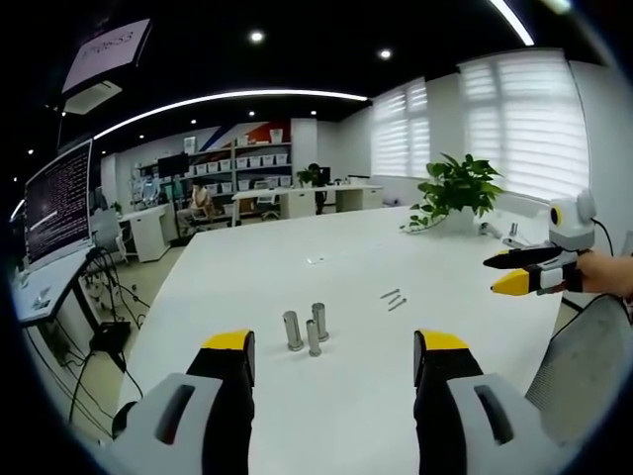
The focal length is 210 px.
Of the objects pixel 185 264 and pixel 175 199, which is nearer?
pixel 185 264

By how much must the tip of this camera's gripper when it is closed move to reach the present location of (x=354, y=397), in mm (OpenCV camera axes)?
(27, 133, 89)

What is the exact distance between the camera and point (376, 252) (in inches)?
25.61

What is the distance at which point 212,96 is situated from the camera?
9.021 ft

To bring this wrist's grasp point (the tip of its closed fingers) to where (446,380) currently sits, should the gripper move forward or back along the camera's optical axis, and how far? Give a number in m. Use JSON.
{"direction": "back", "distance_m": 0.059}

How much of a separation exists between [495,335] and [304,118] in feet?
20.192

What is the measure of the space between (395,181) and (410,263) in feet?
11.824

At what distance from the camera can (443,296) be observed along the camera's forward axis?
39.9 centimetres

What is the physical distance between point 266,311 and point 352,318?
16.6 centimetres

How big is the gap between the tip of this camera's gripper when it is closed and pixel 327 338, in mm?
218

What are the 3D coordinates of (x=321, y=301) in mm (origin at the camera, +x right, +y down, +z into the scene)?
(-16, 122, 414)

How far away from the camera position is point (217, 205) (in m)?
4.743

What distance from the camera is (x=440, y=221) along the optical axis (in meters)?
0.856

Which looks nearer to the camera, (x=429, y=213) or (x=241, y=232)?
(x=429, y=213)

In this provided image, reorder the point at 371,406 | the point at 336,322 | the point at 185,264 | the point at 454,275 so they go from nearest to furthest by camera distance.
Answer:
the point at 371,406 → the point at 336,322 → the point at 454,275 → the point at 185,264

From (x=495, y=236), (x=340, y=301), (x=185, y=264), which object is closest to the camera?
(x=340, y=301)

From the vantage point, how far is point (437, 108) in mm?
2424

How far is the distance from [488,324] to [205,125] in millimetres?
6175

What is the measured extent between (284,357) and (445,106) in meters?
3.457

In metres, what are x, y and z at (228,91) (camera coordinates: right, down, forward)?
(-1.902, -2.818, 2.848)

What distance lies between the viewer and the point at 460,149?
7.453 feet

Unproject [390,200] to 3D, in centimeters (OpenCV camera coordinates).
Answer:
(120.2, -81.5, 400.8)

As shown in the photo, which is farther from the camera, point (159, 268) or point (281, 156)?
point (281, 156)

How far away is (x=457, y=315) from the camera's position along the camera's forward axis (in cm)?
33.2

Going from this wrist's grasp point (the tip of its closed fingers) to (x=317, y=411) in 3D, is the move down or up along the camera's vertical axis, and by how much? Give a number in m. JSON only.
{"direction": "down", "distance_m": 0.140}

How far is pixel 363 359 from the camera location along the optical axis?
0.265m

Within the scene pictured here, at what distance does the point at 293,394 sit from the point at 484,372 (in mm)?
268
